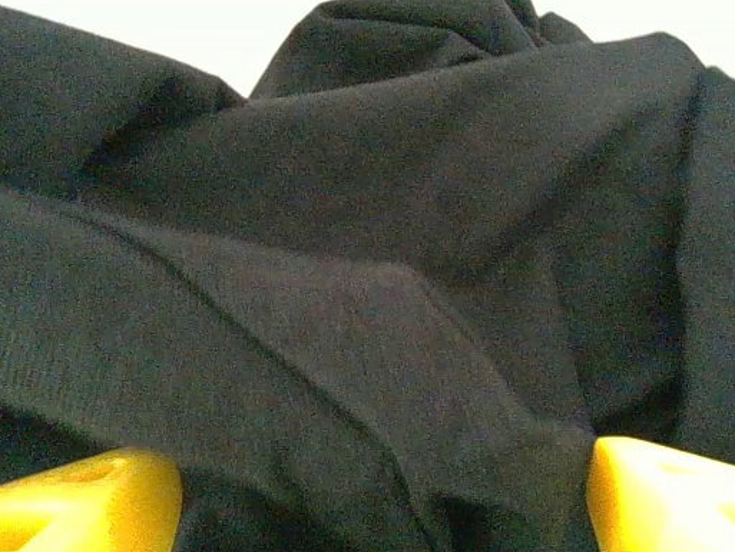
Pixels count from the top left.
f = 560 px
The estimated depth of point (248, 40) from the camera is 14 inches.
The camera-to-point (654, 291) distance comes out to 8 inches.
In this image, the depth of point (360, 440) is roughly 3 inches.
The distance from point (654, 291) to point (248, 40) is 11 inches.
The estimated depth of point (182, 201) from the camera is 6 inches.
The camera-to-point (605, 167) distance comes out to 8 inches.
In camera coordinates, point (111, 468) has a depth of 3 inches.
